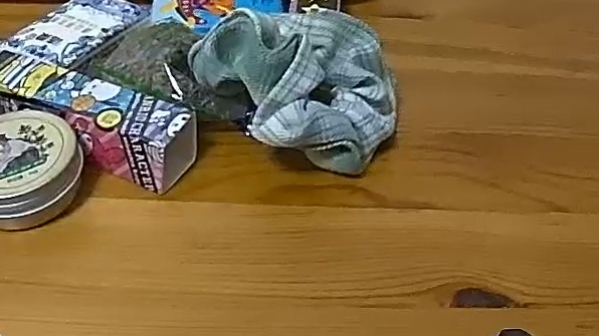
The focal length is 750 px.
Starting from the middle of the photo, should the arm slide left or right to avoid the round tin seen at 18,168?
a) left
b) right
Answer: b)
If I pad the canvas so the colourful carton seen at 104,115 ends up centred, which side needs the extra padding, right or left?
a) left
b) right
Answer: a)
